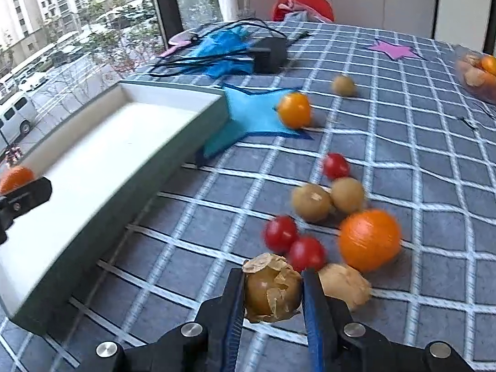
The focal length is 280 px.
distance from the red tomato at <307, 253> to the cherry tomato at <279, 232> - 23 mm
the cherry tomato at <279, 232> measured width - 20 mm
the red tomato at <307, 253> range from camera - 161 mm
